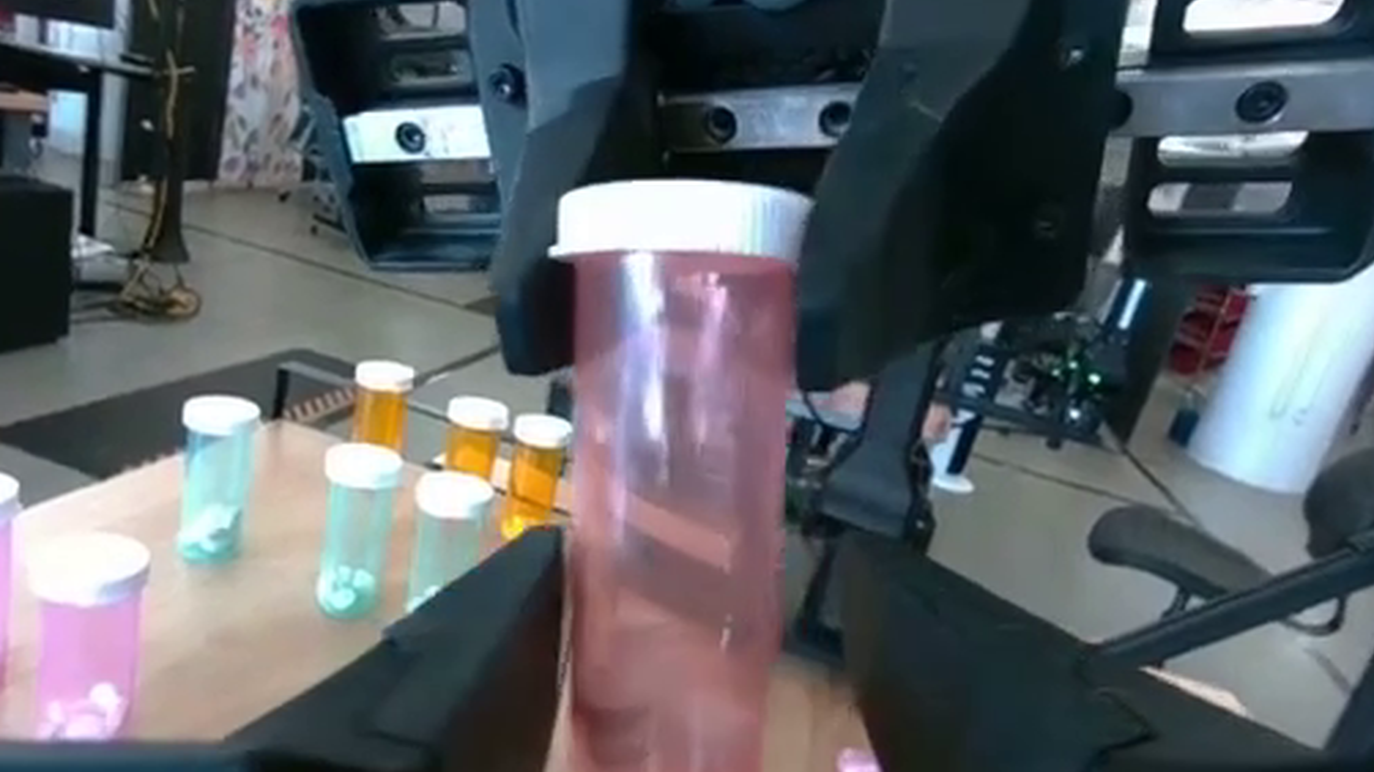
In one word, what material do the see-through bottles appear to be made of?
Plastic
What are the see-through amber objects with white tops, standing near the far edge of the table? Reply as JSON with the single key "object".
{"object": "pill bottles"}
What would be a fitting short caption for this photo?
Robot grippers handling a pink bottle
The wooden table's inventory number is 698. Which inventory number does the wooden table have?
698
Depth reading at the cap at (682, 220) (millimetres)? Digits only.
95
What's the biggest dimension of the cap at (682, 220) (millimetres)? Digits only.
28
